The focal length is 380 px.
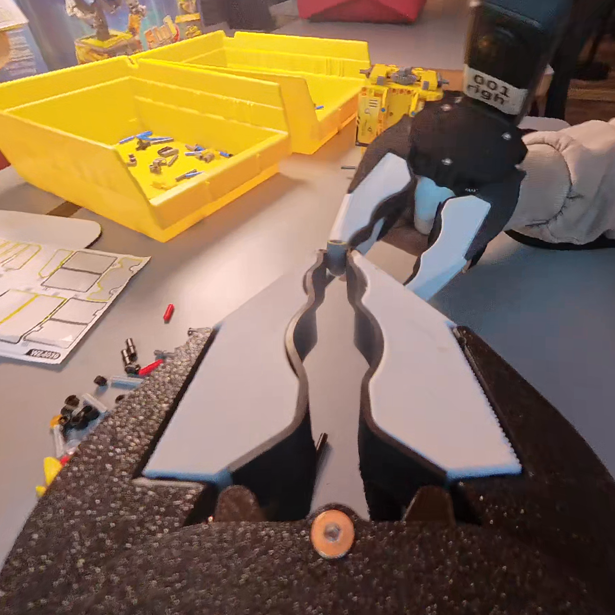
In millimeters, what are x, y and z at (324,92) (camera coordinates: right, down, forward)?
(32, -369, 633)

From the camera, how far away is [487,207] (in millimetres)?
215

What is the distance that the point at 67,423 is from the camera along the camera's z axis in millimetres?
253

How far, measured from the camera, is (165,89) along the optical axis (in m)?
0.534

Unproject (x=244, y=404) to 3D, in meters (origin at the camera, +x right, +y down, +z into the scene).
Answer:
(-0.012, 0.019, 0.078)

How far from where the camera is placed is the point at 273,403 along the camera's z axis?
7.8 cm

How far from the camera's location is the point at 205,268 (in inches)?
14.31

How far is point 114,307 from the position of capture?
0.334 metres

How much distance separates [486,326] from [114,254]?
1.145 ft

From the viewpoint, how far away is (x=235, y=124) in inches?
19.36

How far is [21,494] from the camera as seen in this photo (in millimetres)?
231

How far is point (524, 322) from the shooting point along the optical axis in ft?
0.937

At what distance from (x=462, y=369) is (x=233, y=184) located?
37.8 centimetres

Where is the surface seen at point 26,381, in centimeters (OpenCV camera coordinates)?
(-19.4, 5.1, 28.6)

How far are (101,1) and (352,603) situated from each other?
28.40 inches
